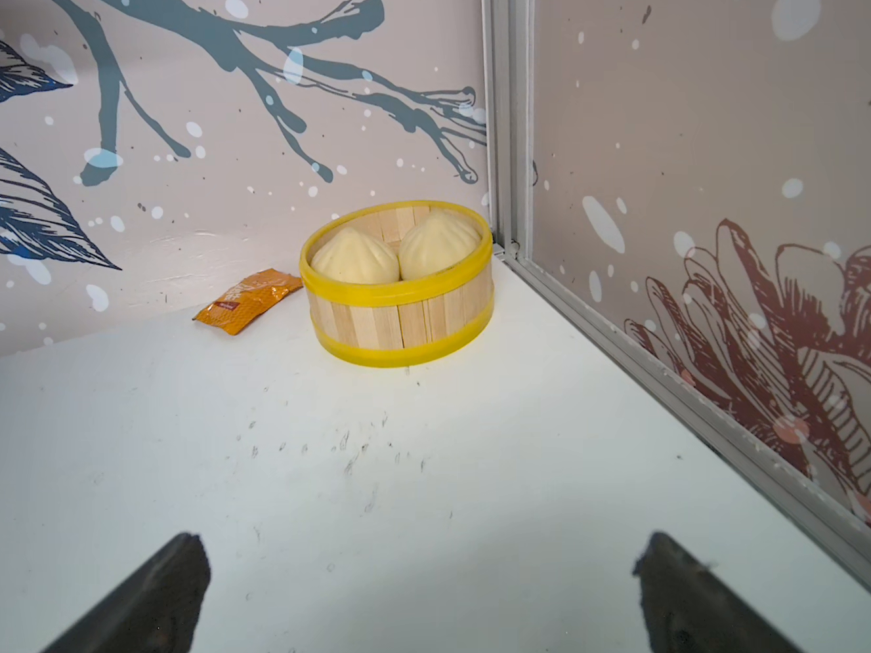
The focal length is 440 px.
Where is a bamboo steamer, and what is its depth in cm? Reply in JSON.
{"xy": [400, 321], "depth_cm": 32.6}
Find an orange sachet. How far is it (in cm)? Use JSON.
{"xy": [249, 302], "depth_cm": 42.7}
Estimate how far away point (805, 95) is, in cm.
24.4
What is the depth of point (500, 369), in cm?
32.9
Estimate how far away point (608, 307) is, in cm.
44.0
